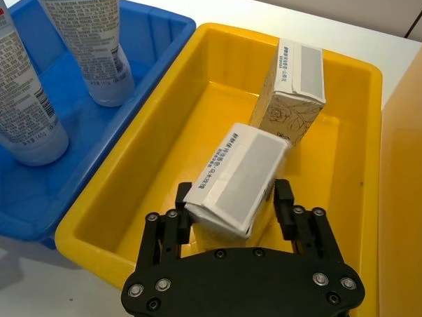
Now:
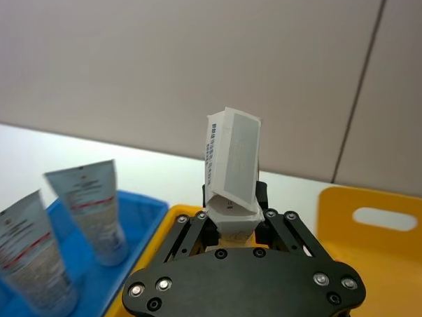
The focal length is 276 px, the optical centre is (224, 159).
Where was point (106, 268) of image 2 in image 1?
[106, 109]
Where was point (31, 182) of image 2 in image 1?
out of view
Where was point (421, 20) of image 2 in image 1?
out of view
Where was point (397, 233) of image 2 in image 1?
out of view
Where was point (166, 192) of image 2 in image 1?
hidden
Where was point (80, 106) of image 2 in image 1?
out of view
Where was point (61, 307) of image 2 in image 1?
[44, 145]
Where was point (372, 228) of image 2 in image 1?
out of view
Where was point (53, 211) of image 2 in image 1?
[20, 19]
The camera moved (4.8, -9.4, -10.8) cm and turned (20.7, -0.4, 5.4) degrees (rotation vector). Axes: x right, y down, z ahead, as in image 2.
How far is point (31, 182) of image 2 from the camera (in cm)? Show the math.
In image 1: out of view, so can't triangulate
Depth ≈ 55.2 cm
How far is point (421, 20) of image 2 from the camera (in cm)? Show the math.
In image 1: out of view, so can't triangulate
Depth ≈ 35.0 cm
